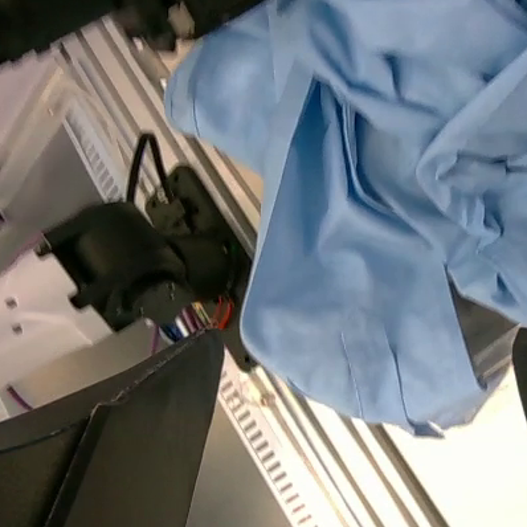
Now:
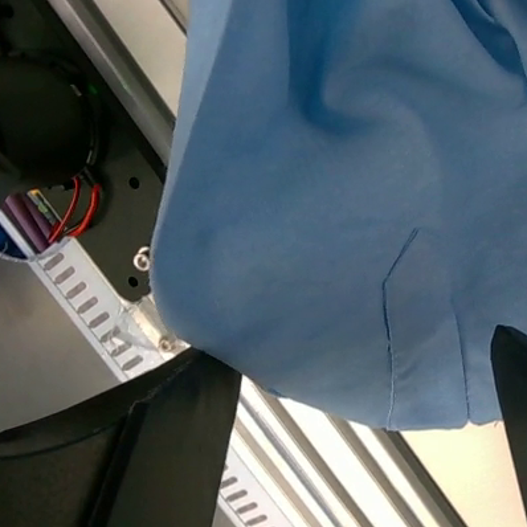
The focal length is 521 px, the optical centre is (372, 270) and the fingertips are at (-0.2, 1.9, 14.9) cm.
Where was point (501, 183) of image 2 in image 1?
[420, 286]
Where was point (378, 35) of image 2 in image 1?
[339, 224]
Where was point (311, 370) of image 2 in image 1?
[313, 376]
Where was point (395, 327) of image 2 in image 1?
[350, 355]
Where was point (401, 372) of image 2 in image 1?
[360, 381]
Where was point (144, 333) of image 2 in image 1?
[252, 394]
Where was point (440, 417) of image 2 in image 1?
[389, 412]
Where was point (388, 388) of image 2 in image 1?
[353, 389]
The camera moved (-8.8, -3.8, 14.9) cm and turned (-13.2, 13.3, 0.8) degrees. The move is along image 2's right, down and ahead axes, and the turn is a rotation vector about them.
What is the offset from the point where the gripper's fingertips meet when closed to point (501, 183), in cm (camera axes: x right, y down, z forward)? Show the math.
Same point in image 1: (420, 286)
Lens distortion: small
Without the rotation = (420, 286) rotated by (13.2, -13.3, -0.8) degrees = (297, 164)
Disparity in x = 297 − 501 = -204 px
Pixels from centre = 297 − 372 = -75 px
Depth = (focal length × move right − pixels from centre × move ahead) / disparity = (521 × (-8.8) − (-75) × 14.9) / (-204) = (-4584.8 − (-1117.5)) / (-204) = -3467.3 / (-204) = 17.0 cm
Right of the camera = (x − centre x) × depth / focal length = (501 − 372) × 17.0 / 521 = 4.2 cm
Down from the camera = (y − centre y) × depth / focal length = (183 − 270) × 17.0 / 521 = -2.8 cm
Offset = (right, down, depth) − fingertips = (4.2, -2.8, 17.0) − (-0.2, 1.9, 14.9) = (4.4, -4.7, 2.1) cm
Between the fingers? no
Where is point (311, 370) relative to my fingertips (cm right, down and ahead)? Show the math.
Same point in image 1: (313, 376)
Lens distortion: small
Without the rotation = (313, 376) rotated by (13.2, -13.3, -0.8) degrees = (188, 258)
Disparity in x = 188 − 311 = -123 px
Pixels from centre = 188 − 372 = -184 px
Depth = (focal length × move right − pixels from centre × move ahead) / disparity = (521 × (-8.8) − (-184) × 14.9) / (-123) = (-4584.8 − (-2741.6)) / (-123) = -1843.2 / (-123) = 15.0 cm
Right of the camera = (x − centre x) × depth / focal length = (311 − 372) × 15.0 / 521 = -1.8 cm
Down from the camera = (y − centre y) × depth / focal length = (370 − 270) × 15.0 / 521 = 2.9 cm
Offset = (right, down, depth) − fingertips = (-1.8, 2.9, 15.0) − (-0.2, 1.9, 14.9) = (-1.6, 1.0, 0.1) cm
Between the fingers? yes
